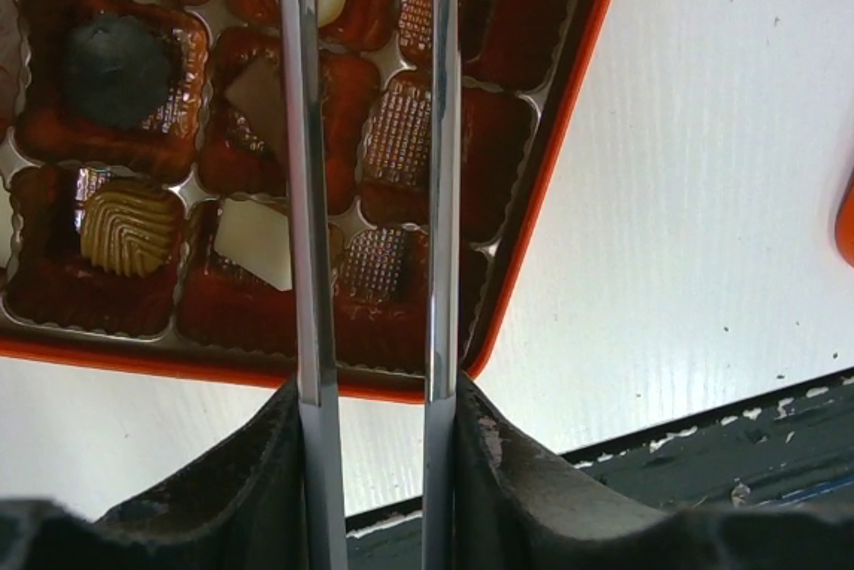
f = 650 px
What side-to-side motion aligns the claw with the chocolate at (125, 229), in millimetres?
74 millimetres to the left

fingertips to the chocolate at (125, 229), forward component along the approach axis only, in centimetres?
5.6 centimetres

